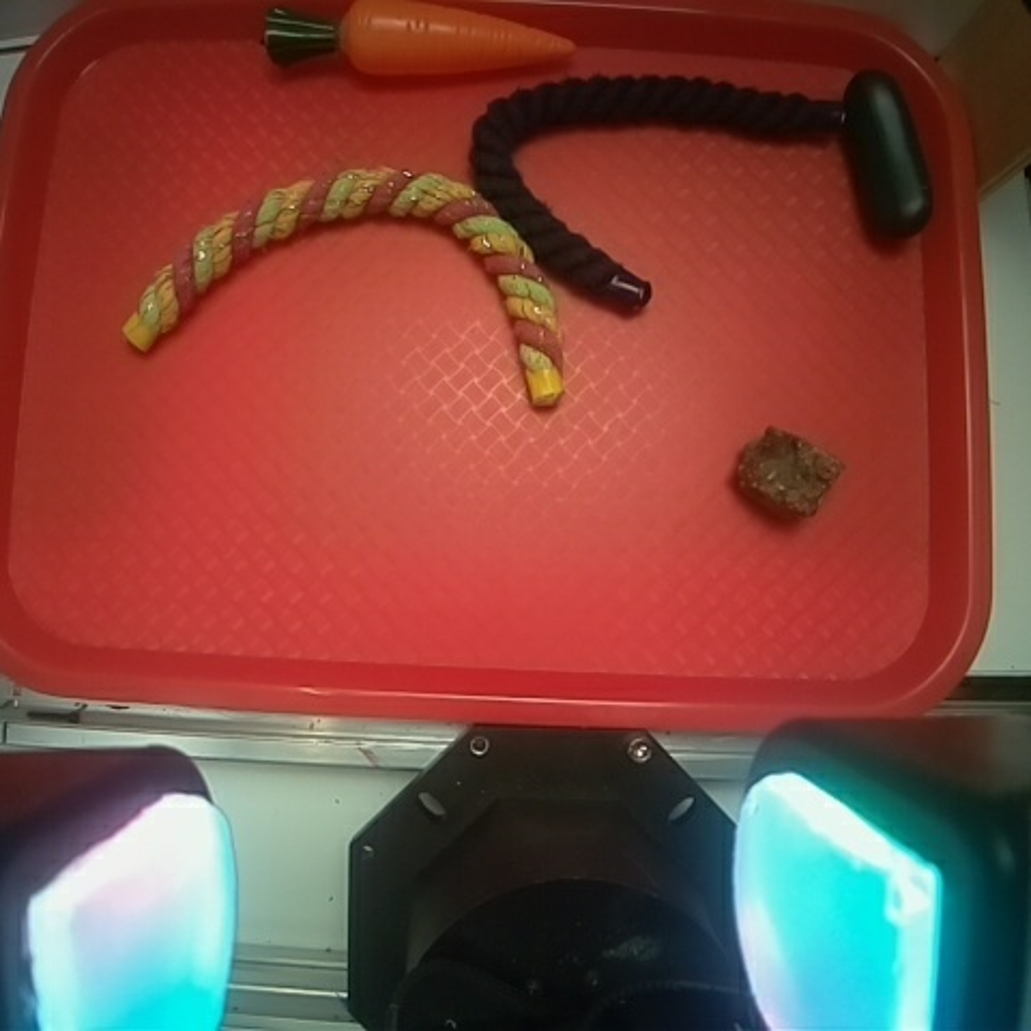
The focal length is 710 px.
### Let's figure out how wide the rock is. Tell me briefly.
Around 34 millimeters, I'd say.

### How far would I have to move to get from the red tray at pixel (456, 645) to the rock at pixel (791, 473) in a straight line? Tell me briefly.
It's about 144 millimeters.

### Depth to the red tray, please. Tell me briefly.
Somewhere near 281 millimeters.

### Let me know the depth of the rock. Tell me briefly.
Roughly 264 millimeters from the viewpoint.

